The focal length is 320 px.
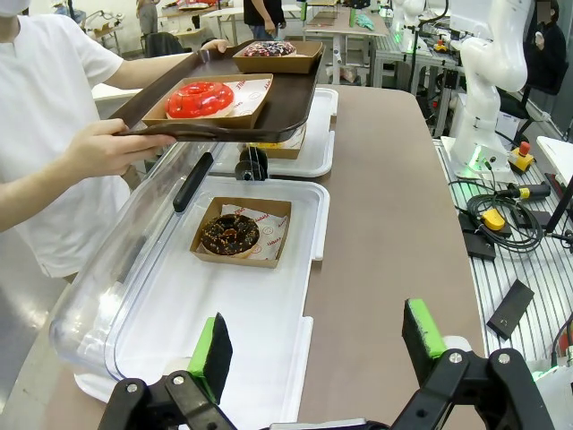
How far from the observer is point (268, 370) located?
0.376 m

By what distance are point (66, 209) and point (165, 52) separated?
3.152 meters

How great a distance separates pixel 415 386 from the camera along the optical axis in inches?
13.84

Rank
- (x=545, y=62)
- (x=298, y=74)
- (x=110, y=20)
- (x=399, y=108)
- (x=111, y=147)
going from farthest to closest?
(x=110, y=20), (x=545, y=62), (x=399, y=108), (x=298, y=74), (x=111, y=147)

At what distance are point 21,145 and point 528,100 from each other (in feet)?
15.903

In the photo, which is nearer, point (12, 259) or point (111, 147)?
point (111, 147)

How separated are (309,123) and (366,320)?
54.5 centimetres

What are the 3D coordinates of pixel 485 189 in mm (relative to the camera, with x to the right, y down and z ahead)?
(592, -89, 833)

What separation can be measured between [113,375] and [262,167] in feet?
1.457

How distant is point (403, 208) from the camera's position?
0.583 m

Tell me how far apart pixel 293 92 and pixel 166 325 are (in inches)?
15.37

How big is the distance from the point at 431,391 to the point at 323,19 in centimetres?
264.6

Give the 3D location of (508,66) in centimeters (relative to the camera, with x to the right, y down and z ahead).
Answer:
(55.9, -38.4, 61.4)

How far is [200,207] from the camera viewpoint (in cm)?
58.8

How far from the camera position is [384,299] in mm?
447

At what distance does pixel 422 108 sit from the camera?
245.3 cm

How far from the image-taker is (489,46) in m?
0.663

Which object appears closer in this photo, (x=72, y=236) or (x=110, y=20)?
(x=72, y=236)

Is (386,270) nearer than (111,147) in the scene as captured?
No

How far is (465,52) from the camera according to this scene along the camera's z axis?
30.20 inches

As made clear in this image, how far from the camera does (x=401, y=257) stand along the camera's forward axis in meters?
0.501

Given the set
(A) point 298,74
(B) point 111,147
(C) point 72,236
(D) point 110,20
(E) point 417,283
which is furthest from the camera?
(D) point 110,20

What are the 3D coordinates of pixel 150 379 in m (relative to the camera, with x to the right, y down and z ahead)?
(-0.176, 0.209, 0.363)
